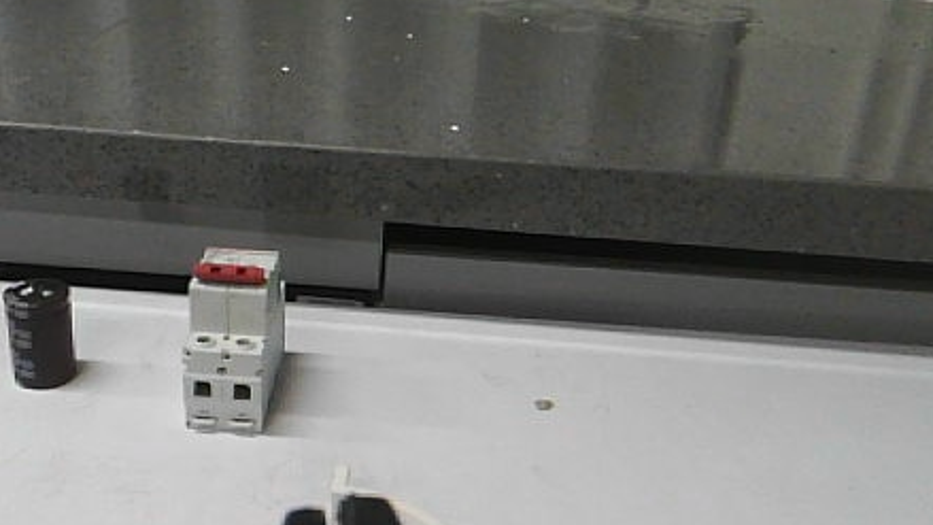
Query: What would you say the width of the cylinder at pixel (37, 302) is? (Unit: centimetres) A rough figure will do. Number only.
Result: 3
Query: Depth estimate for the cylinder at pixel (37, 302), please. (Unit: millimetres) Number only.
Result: 492
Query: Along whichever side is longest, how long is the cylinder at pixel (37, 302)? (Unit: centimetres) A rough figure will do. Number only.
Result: 5
